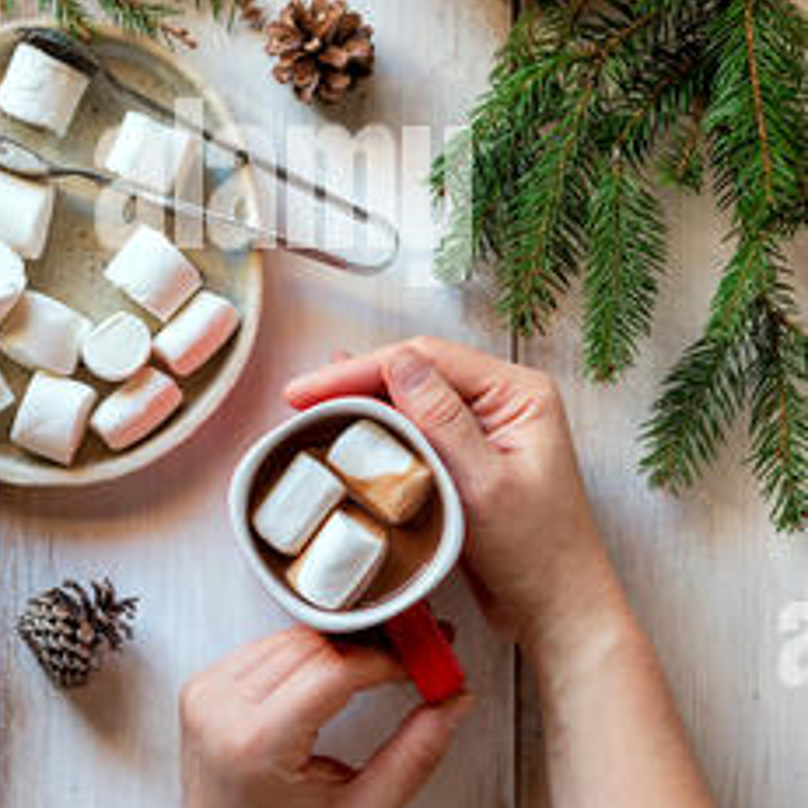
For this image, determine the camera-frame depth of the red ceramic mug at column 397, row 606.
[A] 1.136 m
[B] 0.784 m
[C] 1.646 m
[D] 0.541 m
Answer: B
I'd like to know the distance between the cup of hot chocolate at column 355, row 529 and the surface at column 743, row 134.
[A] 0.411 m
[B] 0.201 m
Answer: B
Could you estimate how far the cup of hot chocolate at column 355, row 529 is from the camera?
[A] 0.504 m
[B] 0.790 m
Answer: B
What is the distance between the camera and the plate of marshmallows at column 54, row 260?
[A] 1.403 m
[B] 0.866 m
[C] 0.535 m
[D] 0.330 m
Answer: B
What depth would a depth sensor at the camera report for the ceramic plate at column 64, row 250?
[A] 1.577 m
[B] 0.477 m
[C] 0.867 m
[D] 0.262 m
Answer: C
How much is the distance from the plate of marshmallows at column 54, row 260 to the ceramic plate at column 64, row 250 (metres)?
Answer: 0.006 m
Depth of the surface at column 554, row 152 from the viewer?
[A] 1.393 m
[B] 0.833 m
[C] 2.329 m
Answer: B
